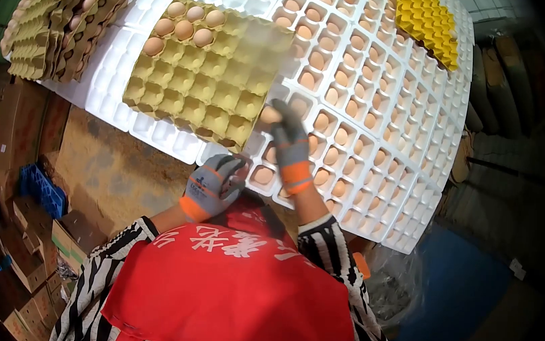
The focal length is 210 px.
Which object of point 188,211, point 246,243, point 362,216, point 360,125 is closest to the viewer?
point 246,243

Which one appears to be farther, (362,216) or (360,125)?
(362,216)

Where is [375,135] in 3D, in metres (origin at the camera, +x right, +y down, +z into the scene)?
(0.255, -0.085, 0.459)

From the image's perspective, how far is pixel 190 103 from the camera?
1.273ft

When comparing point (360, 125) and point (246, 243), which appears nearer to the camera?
point (246, 243)

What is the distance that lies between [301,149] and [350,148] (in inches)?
7.01

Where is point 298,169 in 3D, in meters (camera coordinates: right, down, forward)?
(0.044, -0.002, 0.345)

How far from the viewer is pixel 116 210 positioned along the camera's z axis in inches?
47.56

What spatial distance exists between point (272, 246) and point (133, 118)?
0.40 meters

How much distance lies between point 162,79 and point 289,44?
0.28 m

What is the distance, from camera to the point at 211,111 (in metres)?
0.39

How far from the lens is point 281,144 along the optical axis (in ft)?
1.12

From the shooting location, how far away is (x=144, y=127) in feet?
1.46

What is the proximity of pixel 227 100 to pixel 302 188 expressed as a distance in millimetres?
229

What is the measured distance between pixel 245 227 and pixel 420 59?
68.1 centimetres

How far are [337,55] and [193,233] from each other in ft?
1.50

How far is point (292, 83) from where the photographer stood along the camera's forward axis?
0.41 meters

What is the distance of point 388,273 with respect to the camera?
158.7 centimetres

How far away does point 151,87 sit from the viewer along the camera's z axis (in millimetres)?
365

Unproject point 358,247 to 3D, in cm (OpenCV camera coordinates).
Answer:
(79.6, 70.2, 167.7)

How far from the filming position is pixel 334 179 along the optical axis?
0.47 metres

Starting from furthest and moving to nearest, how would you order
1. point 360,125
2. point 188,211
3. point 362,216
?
point 362,216 → point 360,125 → point 188,211
